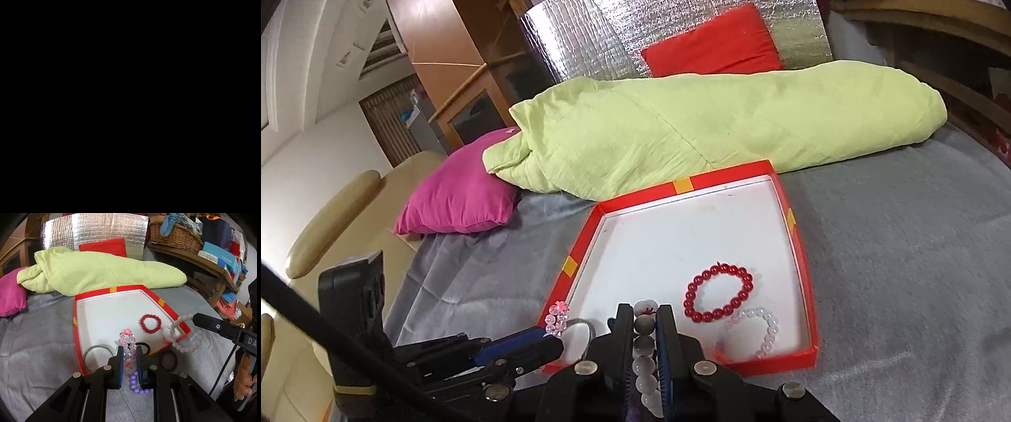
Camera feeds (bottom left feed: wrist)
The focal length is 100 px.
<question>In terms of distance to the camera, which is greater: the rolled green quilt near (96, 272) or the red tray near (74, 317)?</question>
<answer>The rolled green quilt.</answer>
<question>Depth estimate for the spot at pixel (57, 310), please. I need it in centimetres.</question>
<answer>28.4 cm.</answer>
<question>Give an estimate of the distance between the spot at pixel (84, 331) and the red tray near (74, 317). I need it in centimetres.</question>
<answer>4.4 cm.</answer>
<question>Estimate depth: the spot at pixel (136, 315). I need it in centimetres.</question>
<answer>28.2 cm.</answer>
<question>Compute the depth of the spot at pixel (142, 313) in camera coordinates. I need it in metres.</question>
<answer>0.293 m.</answer>
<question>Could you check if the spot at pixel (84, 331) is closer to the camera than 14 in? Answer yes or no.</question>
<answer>Yes.</answer>
